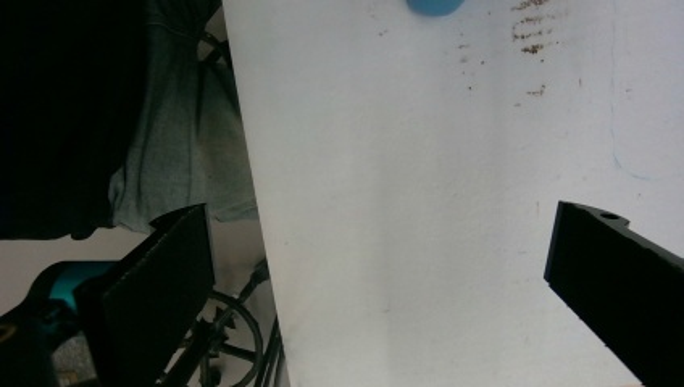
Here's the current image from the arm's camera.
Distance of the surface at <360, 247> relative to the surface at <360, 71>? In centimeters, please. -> approximately 14.8 cm
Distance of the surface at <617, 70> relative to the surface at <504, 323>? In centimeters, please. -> approximately 23.2 cm
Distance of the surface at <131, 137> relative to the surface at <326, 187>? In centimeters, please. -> approximately 23.2 cm
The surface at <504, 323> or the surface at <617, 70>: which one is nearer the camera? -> the surface at <617, 70>
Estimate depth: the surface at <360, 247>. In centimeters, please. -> approximately 30.8 cm
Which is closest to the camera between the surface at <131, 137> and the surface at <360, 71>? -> the surface at <360, 71>
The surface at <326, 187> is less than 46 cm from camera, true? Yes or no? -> yes
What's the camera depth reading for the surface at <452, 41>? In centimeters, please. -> approximately 27.5 cm
